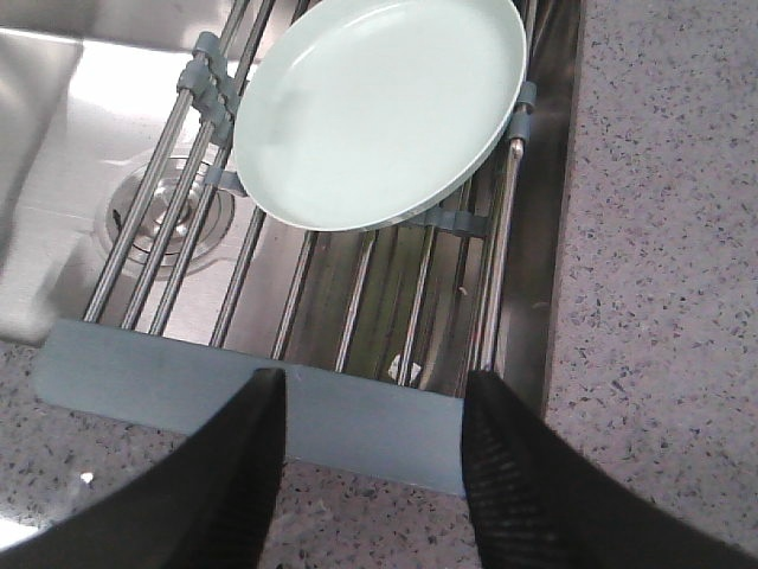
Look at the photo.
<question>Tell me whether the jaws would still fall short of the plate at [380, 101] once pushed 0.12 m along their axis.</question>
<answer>yes</answer>
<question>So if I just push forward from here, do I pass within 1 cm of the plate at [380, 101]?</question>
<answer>no</answer>
